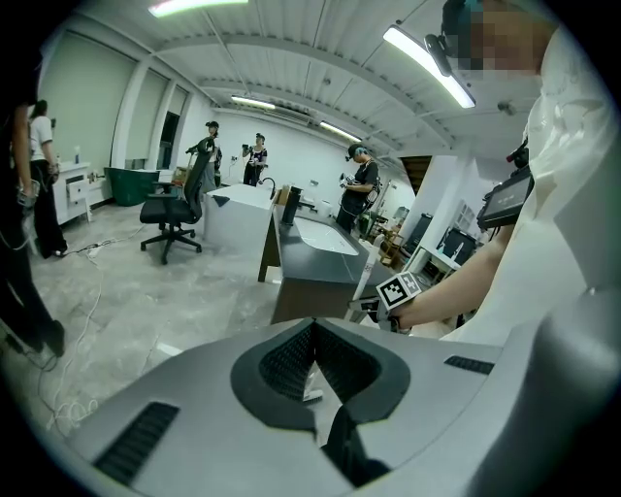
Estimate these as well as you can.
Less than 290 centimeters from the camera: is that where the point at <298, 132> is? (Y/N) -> N
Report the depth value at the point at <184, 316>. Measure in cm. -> around 75 centimeters
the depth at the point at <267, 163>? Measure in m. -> around 4.19 meters
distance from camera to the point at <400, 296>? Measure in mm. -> around 296 millimeters
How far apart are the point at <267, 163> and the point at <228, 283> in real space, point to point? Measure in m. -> around 4.29 meters
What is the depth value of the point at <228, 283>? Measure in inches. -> around 45 inches
